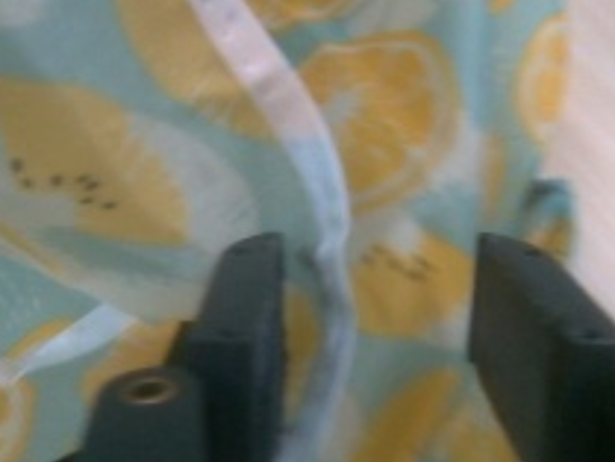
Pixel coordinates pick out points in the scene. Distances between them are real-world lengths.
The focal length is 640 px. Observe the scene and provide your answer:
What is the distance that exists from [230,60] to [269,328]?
0.093 m

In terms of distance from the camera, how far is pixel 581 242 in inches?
9.78

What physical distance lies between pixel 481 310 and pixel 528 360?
19mm

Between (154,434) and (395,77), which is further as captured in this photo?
(395,77)

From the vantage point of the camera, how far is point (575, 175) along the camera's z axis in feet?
0.875

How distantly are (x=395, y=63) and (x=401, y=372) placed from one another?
7.9 cm

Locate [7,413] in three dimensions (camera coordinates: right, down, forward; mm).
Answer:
(-83, 50, 176)

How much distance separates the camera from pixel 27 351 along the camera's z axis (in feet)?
0.602

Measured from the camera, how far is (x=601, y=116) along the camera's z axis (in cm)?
28.8

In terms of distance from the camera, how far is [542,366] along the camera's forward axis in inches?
2.97

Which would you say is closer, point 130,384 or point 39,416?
point 130,384

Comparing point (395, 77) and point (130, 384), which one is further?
point (395, 77)

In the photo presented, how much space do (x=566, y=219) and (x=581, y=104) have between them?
0.083m

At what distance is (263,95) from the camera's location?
154mm

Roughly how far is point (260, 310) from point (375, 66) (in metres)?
0.105

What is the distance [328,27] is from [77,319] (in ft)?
0.354

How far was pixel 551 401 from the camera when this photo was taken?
7.3cm

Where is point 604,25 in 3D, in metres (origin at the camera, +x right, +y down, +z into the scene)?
(0.151, -0.105, 0.323)

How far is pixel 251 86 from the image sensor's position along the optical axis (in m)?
0.155

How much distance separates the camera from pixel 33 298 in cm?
18.6

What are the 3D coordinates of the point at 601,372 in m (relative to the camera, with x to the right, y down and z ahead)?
(0.033, 0.016, 0.070)
